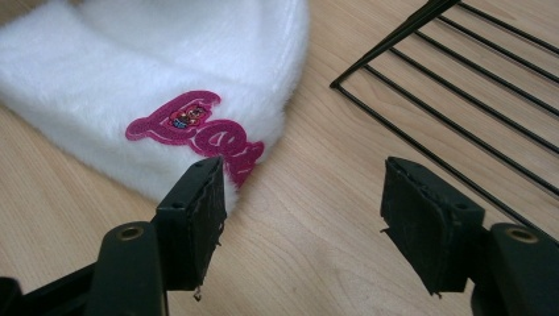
[request] Could you estimate how far the beanie at <164, 53> is from the camera (centimetres)?
[reply] Estimated at 21.0 cm.
[request] If you stretched a string from the beanie at <164, 53> straight to the spot at pixel <73, 48>, how long would it be (centimetres)?
[reply] Straight line: 5.9 cm.
[request] depth from camera for the spot at pixel <73, 48>
(Unit: centimetres)
[reply] Around 19.6 cm.
